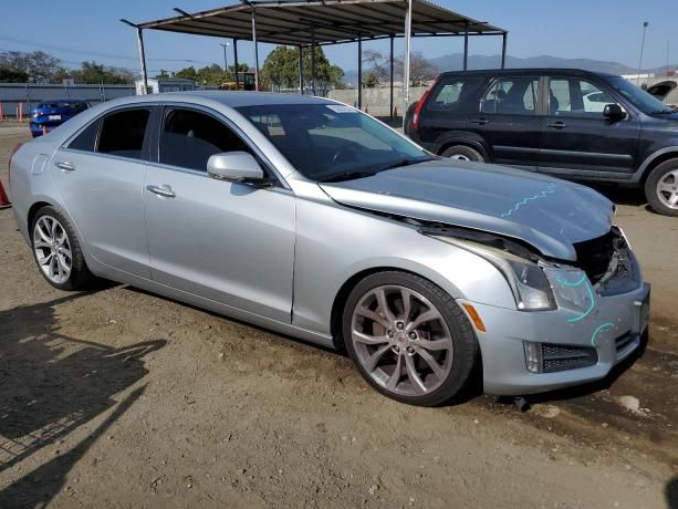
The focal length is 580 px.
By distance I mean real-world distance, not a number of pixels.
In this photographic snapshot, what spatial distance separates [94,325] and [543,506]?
3.21 m

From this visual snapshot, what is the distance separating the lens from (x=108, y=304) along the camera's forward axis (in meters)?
4.56

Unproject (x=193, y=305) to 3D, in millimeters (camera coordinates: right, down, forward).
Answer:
(-1086, 383, 4290)

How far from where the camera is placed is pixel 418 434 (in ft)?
9.29

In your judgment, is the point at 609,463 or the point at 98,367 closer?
the point at 609,463

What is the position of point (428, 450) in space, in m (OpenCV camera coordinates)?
(0.42, 0.92, 2.71)

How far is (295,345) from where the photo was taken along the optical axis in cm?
382

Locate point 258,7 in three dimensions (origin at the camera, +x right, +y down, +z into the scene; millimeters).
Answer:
(-2179, -6670, 15559)

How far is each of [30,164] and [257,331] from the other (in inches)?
95.7

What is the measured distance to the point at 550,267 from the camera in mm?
2747

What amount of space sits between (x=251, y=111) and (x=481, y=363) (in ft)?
7.00

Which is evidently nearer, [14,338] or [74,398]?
[74,398]

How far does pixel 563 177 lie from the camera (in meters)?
8.47

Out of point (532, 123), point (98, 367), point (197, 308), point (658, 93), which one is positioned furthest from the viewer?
point (658, 93)

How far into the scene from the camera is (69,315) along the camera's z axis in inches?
171

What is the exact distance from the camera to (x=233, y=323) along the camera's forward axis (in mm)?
4168

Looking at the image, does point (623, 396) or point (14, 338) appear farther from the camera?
point (14, 338)

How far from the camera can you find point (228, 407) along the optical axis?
122 inches

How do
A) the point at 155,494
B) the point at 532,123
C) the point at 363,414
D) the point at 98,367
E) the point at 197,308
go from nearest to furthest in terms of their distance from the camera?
the point at 155,494
the point at 363,414
the point at 98,367
the point at 197,308
the point at 532,123

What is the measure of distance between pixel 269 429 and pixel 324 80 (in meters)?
57.5

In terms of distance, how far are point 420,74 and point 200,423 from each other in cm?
6696

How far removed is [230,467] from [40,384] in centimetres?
145

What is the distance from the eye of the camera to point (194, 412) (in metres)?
3.06
